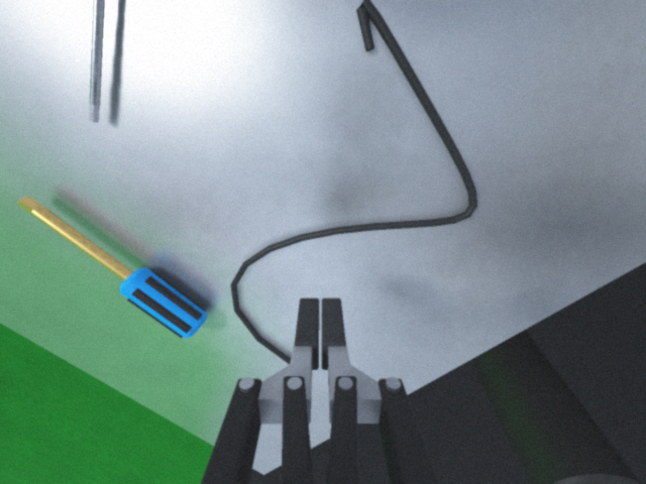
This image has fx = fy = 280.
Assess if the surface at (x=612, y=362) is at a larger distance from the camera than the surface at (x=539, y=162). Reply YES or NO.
YES
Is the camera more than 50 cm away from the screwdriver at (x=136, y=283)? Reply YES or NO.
NO
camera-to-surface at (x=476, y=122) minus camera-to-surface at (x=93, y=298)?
Close to -8.8 cm.
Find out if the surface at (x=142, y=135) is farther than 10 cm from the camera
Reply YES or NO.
YES
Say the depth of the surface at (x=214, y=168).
It's about 18.1 cm away.
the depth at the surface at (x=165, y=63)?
15.8 cm.
